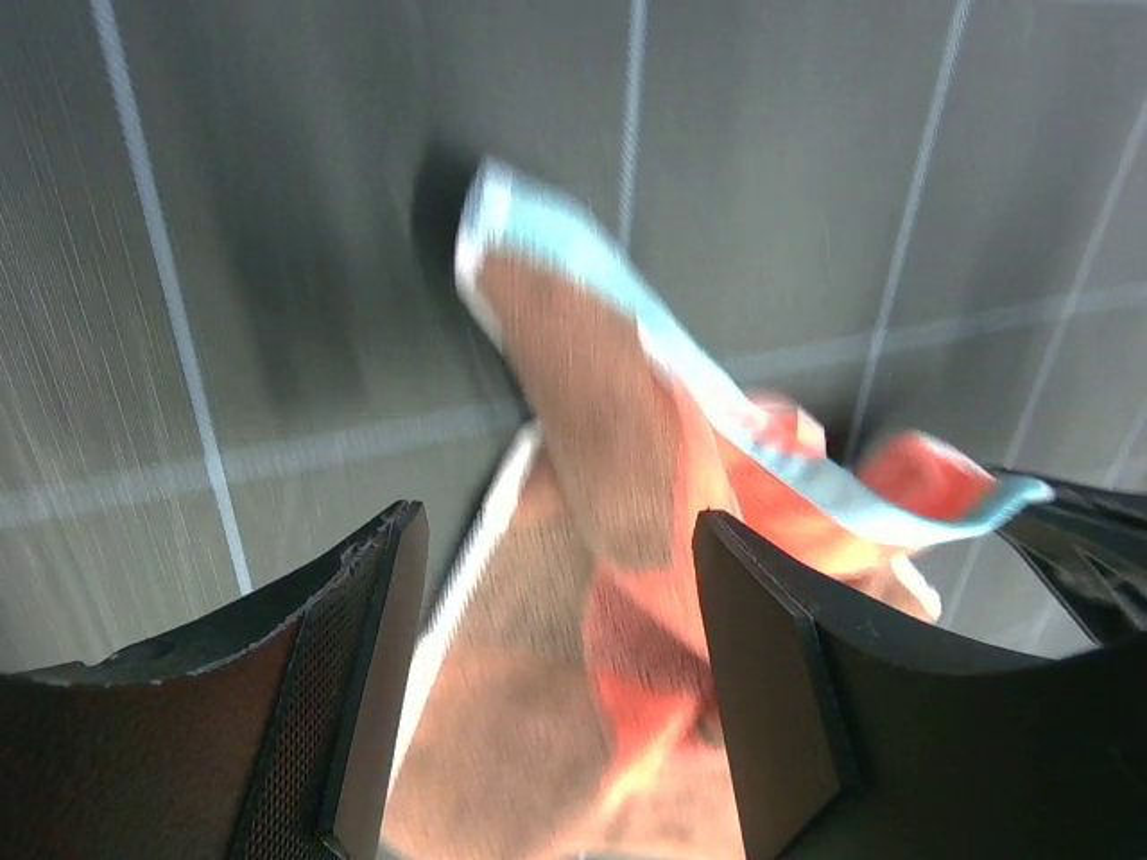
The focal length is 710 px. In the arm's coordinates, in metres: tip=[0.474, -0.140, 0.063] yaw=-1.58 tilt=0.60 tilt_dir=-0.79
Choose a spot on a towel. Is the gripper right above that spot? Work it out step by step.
Towel: pixel (560, 733)
Spot straight below the gripper: (483, 431)
Offset right in the image: about 0.018 m
Offset up in the image: about -0.119 m
Image right, in the arm's axes = (cos(yaw), sin(yaw)) = (cos(-1.58), sin(-1.58)) = (-0.009, -1.000)
Image up, in the arm's axes = (-sin(yaw), cos(yaw)) = (1.000, -0.009)
Move = offset right * image right + offset up * image up = 0.018 * (-0.009, -1.000) + (-0.119) * (1.000, -0.009) = (-0.119, -0.017) m
New position = tip + move = (0.474, -0.140) + (-0.119, -0.017) = (0.355, -0.157) m
Distance to move = sqrt((-0.119)^2 + (-0.017)^2) = 0.120 m
Lined up (within 0.02 m)? 0.120 >= 0.02, so no
